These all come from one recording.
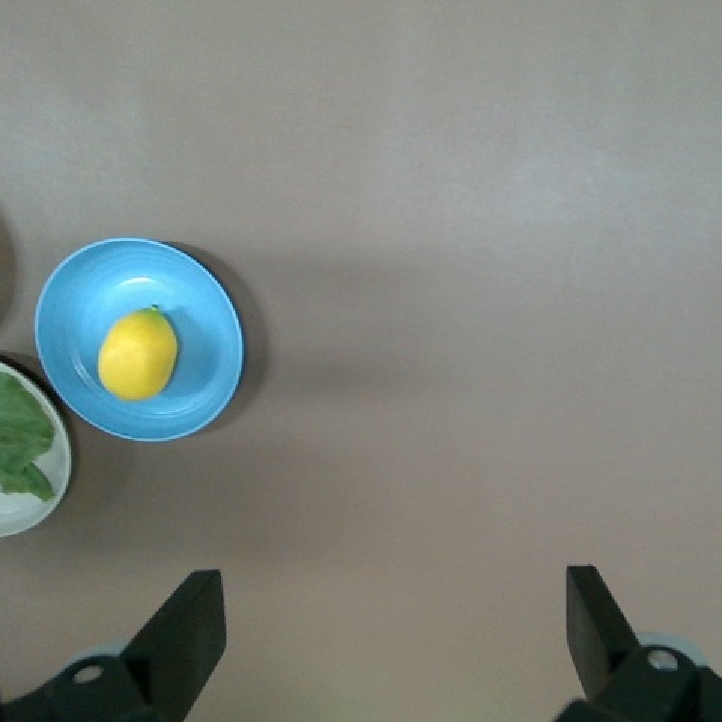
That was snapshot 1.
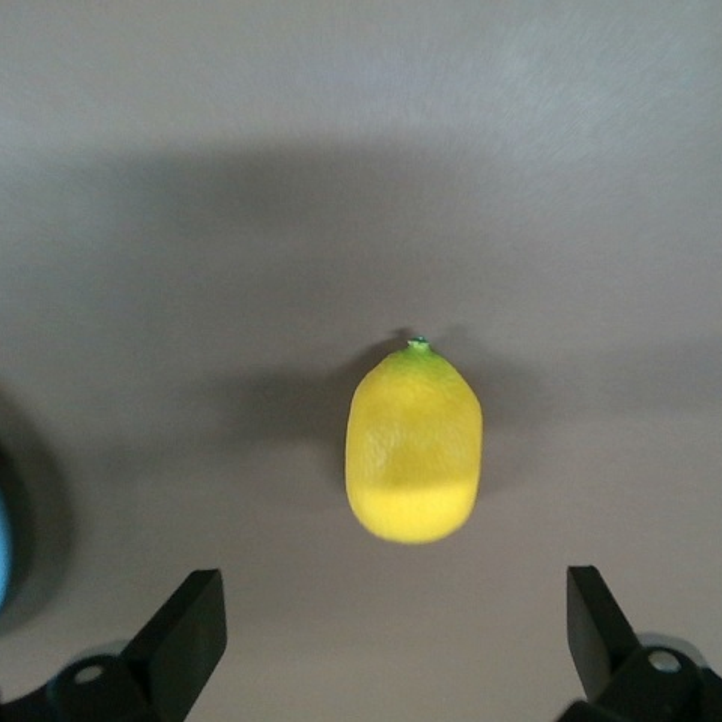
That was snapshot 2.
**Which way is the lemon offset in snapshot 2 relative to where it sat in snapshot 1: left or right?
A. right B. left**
A.

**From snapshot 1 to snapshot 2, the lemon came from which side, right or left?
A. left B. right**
A.

